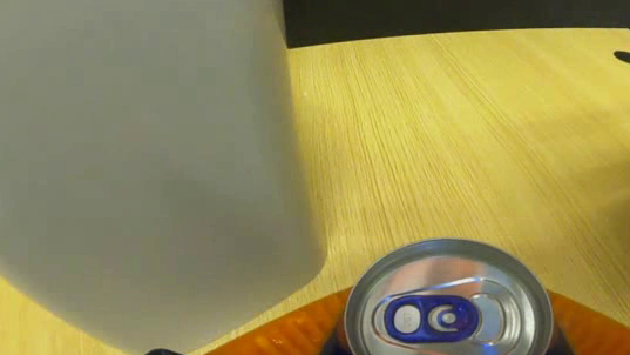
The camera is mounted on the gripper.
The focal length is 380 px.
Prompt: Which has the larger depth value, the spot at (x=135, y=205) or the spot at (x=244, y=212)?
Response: spot at (x=244, y=212)

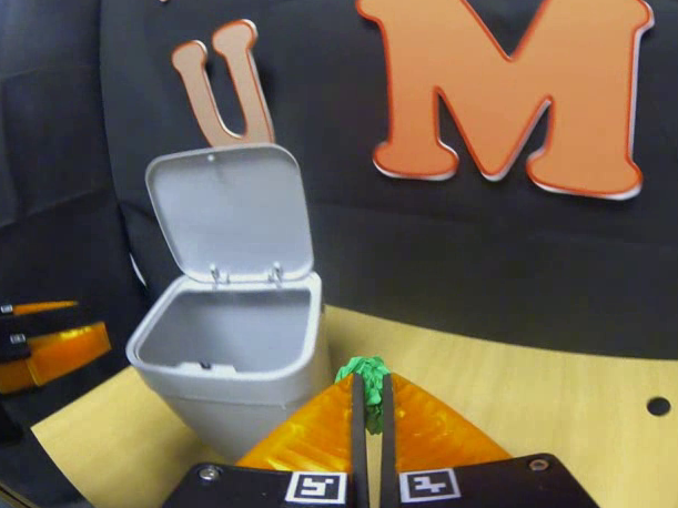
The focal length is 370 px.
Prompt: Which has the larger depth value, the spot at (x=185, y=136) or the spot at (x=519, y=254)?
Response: spot at (x=185, y=136)

